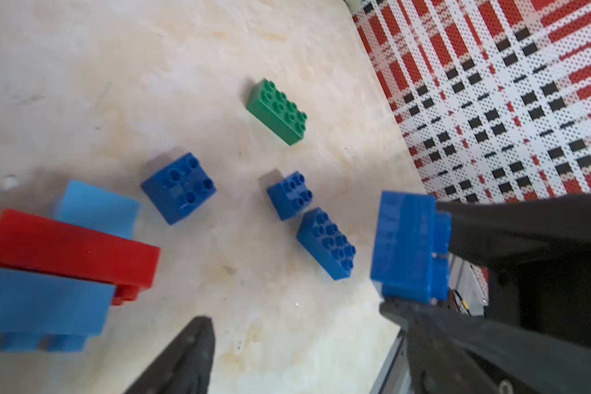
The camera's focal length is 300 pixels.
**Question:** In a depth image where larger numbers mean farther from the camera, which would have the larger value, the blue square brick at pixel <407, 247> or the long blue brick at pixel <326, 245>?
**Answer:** the long blue brick

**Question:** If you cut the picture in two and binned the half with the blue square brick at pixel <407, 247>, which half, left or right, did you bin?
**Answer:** right

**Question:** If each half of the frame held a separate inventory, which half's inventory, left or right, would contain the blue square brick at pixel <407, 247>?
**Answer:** right

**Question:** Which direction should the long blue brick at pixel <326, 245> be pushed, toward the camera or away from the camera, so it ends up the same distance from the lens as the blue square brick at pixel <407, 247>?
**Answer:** toward the camera

